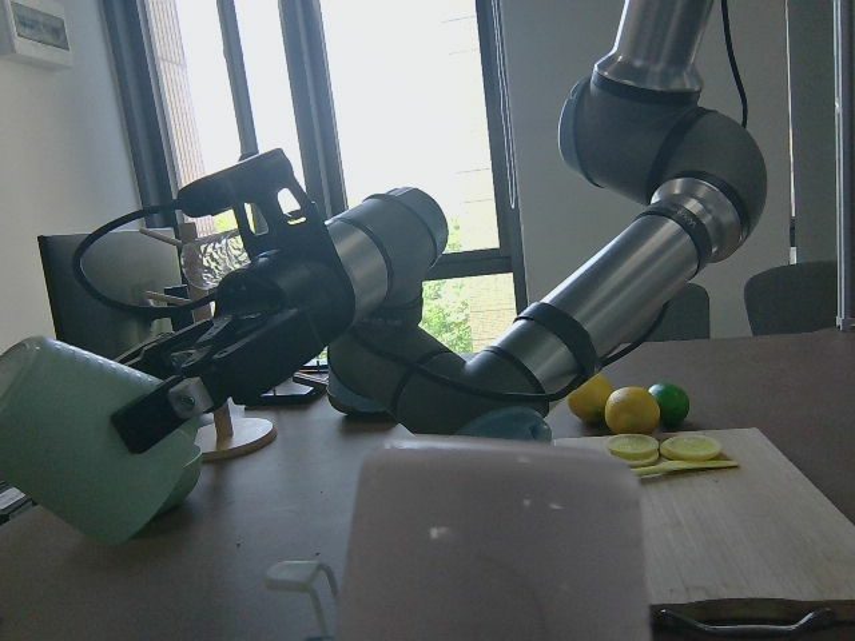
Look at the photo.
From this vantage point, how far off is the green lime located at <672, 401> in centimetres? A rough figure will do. 79 cm
